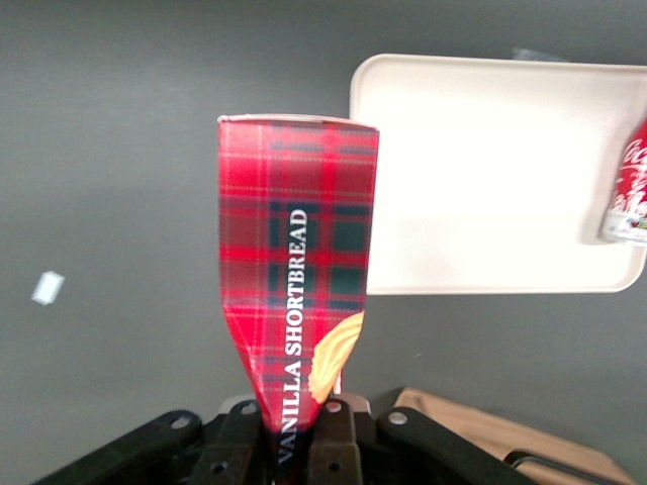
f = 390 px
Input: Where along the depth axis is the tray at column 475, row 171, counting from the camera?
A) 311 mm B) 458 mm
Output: B) 458 mm
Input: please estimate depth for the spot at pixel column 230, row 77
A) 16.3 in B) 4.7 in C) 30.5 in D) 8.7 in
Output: A) 16.3 in
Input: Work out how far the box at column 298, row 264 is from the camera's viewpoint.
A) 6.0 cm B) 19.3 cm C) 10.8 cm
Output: C) 10.8 cm
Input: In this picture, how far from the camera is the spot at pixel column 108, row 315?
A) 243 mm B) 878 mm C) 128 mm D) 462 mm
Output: D) 462 mm
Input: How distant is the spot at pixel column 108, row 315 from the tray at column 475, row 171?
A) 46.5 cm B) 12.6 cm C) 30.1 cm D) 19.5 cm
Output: A) 46.5 cm
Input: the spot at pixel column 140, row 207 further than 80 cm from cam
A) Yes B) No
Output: B) No
